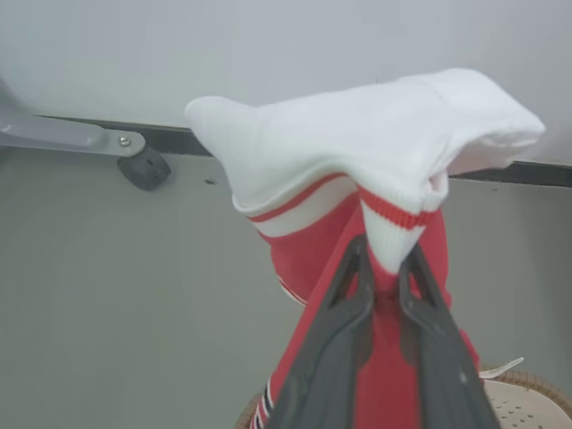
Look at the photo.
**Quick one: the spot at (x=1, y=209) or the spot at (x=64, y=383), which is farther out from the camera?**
spot at (x=1, y=209)

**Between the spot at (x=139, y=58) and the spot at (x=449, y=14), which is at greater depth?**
spot at (x=139, y=58)

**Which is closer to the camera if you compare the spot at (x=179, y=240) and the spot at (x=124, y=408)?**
spot at (x=124, y=408)

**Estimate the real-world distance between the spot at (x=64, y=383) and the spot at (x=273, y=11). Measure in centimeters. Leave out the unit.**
46.7

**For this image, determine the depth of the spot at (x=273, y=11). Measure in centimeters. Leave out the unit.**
48.2

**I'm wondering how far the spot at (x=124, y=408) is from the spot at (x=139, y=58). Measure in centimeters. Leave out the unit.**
41.3

